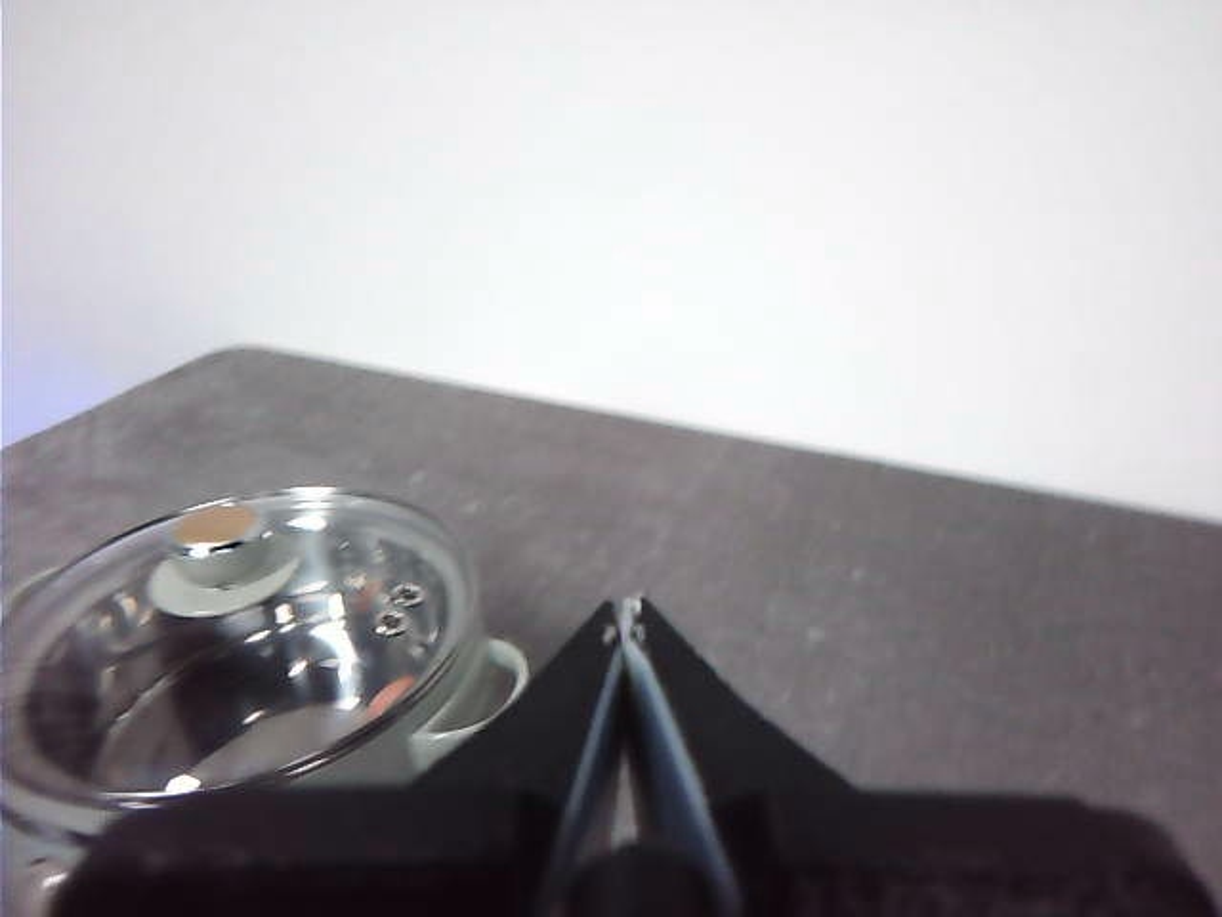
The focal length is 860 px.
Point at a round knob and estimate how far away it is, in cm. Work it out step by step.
Position in the image: (218, 539)
Endpoints: (220, 505), (220, 587)
Apparent size = 587 - 505 = 82 px
Physical size ≈ 4.2 cm
Depth = focal length * physical size / apparent size = 860 * 4.2 / 82 = 44.0 cm
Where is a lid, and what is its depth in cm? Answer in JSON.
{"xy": [231, 640], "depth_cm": 54.0}
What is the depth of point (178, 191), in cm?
104.6
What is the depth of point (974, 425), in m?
0.81
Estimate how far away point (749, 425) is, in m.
0.90
